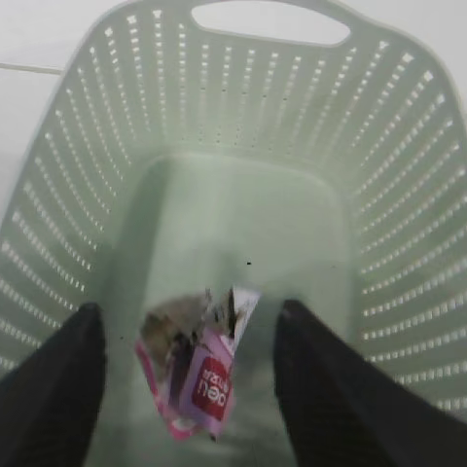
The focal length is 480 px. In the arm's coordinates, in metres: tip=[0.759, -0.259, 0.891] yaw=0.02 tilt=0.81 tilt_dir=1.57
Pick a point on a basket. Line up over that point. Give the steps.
Basket: at (201, 158)
Going straight down, the gripper lands at: (180, 357)
Error right in the image: about 0.014 m
Error up in the image: about 0.110 m
Image right, in the arm's axes = (cos(yaw), sin(yaw)) = (cos(0.02), sin(0.02)) = (1.000, 0.020)
Image up, in the arm's axes = (-sin(yaw), cos(yaw)) = (-0.020, 1.000)
Move = error right * image right + error up * image up = 0.014 * (1.000, 0.020) + 0.110 * (-0.020, 1.000) = (0.012, 0.110) m
Target = tip + move = (0.759, -0.259) + (0.012, 0.110) = (0.771, -0.149) m
Length of the move = sqrt(0.012^2 + 0.110^2) = 0.111 m
Lined up to begin with (within 0.02 m)? 0.111 >= 0.02, so no
